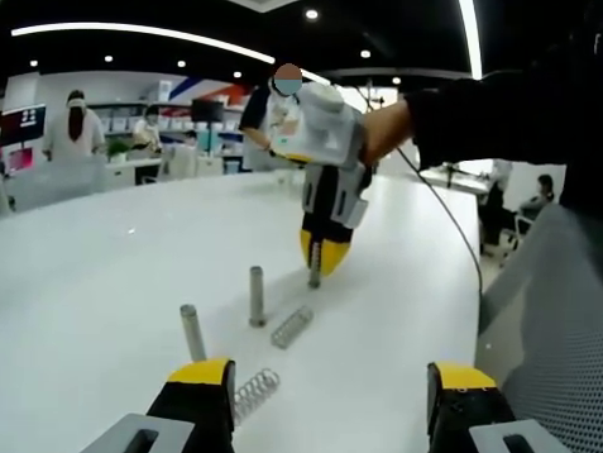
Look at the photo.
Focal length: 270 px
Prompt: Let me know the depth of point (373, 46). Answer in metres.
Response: 3.409 m

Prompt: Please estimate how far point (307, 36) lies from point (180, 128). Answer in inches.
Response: 106.9 in

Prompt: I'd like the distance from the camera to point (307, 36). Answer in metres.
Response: 3.419 m

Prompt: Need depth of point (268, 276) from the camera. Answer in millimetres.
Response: 345 mm

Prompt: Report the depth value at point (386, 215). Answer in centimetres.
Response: 72.8 cm

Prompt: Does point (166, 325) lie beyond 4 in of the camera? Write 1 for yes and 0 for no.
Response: 1

